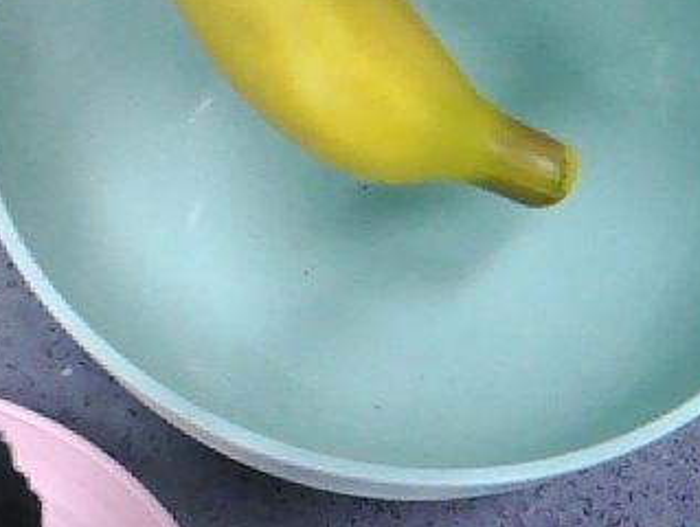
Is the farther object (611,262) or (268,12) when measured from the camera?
(611,262)

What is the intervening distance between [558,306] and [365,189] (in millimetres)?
69

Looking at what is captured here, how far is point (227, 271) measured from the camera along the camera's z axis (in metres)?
0.296

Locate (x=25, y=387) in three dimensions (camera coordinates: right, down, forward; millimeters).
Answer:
(-87, 33, 293)

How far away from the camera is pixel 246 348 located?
0.930 feet

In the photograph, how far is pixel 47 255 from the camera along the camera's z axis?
0.219 m

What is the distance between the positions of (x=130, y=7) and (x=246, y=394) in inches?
4.14

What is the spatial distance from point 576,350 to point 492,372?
23 millimetres

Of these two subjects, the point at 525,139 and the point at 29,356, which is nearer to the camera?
the point at 525,139

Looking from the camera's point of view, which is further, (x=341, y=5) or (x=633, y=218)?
(x=633, y=218)

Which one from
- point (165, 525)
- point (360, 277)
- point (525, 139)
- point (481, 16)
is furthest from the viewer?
point (481, 16)

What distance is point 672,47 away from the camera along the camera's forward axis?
0.939ft

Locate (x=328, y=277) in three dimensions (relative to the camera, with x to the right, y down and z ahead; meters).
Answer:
(-0.006, 0.004, 0.302)

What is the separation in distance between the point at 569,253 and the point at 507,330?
0.029 meters

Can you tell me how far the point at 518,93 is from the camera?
1.049 feet

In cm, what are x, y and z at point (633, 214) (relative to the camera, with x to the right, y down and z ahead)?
(7.7, -1.3, 28.8)

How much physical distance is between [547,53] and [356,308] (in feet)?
0.308

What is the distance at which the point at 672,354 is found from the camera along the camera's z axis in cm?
24.4

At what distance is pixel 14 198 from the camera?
0.220 metres

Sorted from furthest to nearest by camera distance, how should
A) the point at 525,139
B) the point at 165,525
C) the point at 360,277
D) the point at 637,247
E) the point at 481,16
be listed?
the point at 481,16
the point at 360,277
the point at 637,247
the point at 165,525
the point at 525,139

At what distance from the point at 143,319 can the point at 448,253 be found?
92 mm

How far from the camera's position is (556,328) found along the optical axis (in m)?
0.282

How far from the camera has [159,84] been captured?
0.987ft
